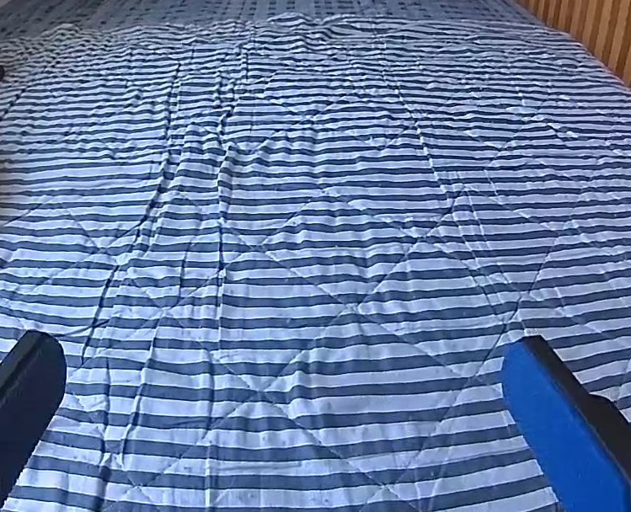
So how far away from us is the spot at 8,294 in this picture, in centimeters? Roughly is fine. Approximately 39 centimeters
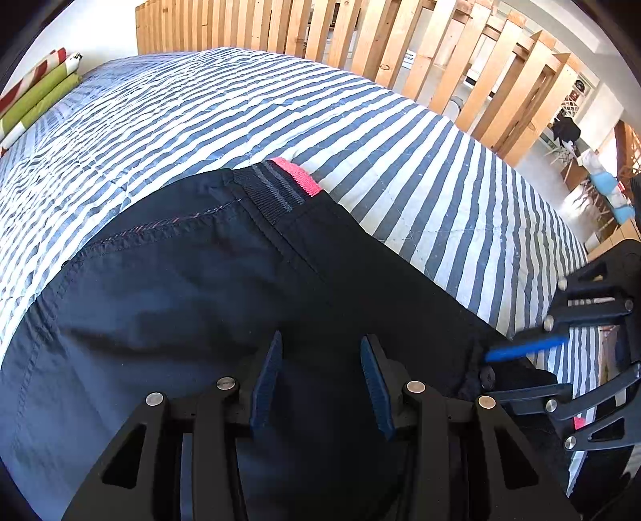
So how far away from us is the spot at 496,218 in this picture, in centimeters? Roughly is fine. Approximately 20 centimeters
